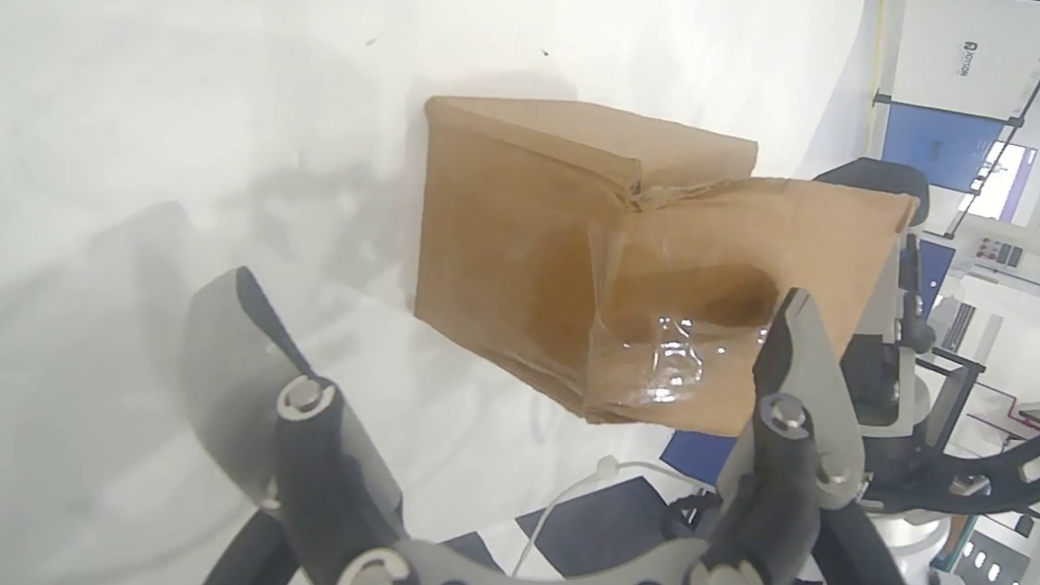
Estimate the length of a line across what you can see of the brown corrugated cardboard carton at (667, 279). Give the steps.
Physical size ~ 14.2 cm
Edges: (423, 223), (856, 322)
Size in pixels = sqrt((856 - 423)**2 + (322 - 223)**2) = 444 px
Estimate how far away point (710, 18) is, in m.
0.271
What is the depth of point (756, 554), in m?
0.067
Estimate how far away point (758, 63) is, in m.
0.348
